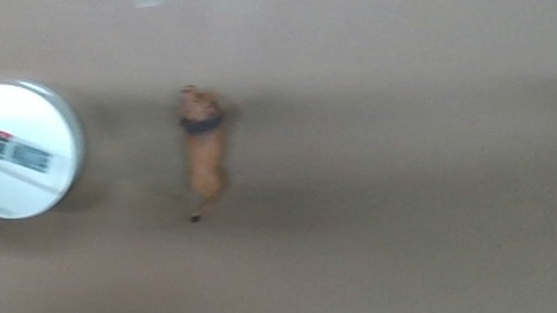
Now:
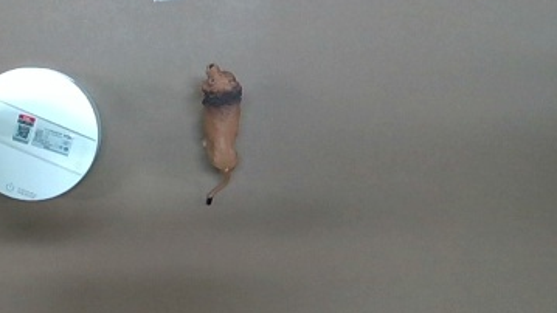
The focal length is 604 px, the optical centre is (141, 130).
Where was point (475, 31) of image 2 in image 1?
[502, 39]
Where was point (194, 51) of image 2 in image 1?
[180, 62]
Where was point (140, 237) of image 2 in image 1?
[125, 252]
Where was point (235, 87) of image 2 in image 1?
[212, 114]
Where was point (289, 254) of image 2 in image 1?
[280, 274]
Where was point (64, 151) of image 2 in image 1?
[42, 168]
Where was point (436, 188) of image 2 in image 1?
[445, 211]
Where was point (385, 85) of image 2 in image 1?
[392, 100]
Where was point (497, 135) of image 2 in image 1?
[520, 156]
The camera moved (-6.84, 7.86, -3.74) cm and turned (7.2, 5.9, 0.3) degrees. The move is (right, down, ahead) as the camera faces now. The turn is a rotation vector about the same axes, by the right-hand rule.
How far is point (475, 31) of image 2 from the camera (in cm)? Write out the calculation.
Match in image 1: (502, 39)
Lens distortion: small
Corrected for the turn = (502, 39) rotated by (-7.2, -5.9, -0.3) degrees = (419, 117)
Shift in y = 117 - 31 = 86 px
Pixels from centre = 117 - 130 = -13 px
Depth = (focal length · move down - pixels from centre · move ahead) / shift = (604 · 7.86 - (-13) · (-3.74)) / 86 = (4747.44 - 48.62) / 86 = 4698.82 / 86 = 54.6 cm
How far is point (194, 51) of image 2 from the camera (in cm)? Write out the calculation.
Match in image 1: (180, 62)
Lens distortion: small
Corrected for the turn = (180, 62) rotated by (-7.2, -5.9, -0.3) degrees = (117, 138)
Shift in y = 138 - 51 = 87 px
Pixels from centre = 138 - 130 = 8 px
Depth = (focal length · move down - pixels from centre · move ahead) / shift = (604 · 7.86 - 8 · (-3.74)) / 87 = (4747.44 - (-29.92)) / 87 = 4777.36 / 87 = 54.9 cm
